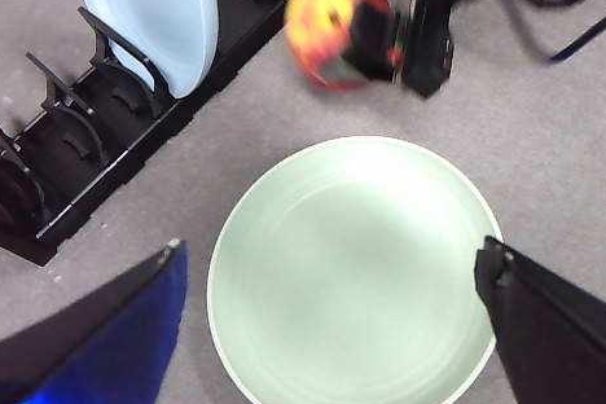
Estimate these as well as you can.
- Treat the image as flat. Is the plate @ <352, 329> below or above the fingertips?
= below
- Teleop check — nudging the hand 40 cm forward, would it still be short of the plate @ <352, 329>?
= no
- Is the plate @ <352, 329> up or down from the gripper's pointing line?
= down
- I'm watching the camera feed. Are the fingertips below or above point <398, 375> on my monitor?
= above
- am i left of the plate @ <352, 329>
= yes
